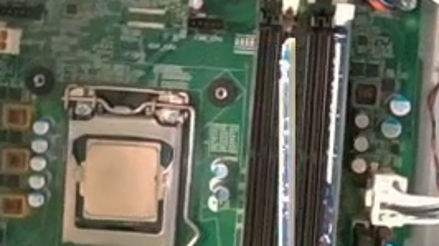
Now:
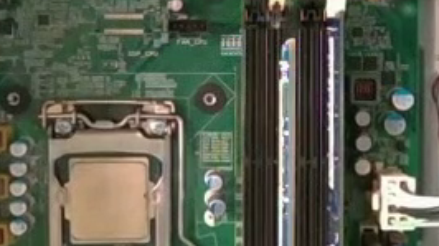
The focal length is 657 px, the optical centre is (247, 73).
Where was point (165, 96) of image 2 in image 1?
[180, 87]
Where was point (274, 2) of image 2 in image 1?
[288, 7]
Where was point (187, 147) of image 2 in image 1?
[197, 136]
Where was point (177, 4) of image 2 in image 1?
[197, 2]
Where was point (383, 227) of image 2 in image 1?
[374, 222]
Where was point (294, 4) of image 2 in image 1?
[306, 10]
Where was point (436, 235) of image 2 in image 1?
[422, 232]
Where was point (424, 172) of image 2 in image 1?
[416, 174]
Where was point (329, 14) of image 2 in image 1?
[337, 21]
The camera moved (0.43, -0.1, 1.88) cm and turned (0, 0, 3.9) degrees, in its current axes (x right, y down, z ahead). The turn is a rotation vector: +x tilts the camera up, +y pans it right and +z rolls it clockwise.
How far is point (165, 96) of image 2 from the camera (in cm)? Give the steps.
Same point in image 1: (180, 87)
Lens distortion: small
Corrected for the turn = (180, 87) rotated by (0, 0, -3.9) degrees = (181, 92)
Parallax in x = 181 - 165 = 16 px
Pixels from centre = 181 - 247 = -66 px
Depth = (focal length * move right - pixels from centre * move ahead) / parallax = (657 * 0.43 - (-66) * 1.88) / 16 = (282.51 - (-124.08)) / 16 = 406.59 / 16 = 25.4 cm
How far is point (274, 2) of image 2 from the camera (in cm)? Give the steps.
Same point in image 1: (288, 7)
Lens distortion: small
Corrected for the turn = (288, 7) rotated by (0, 0, -3.9) degrees = (283, 4)
Parallax in x = 283 - 274 = 9 px, too small to triangulate
Estimated depth: about 23.8 cm
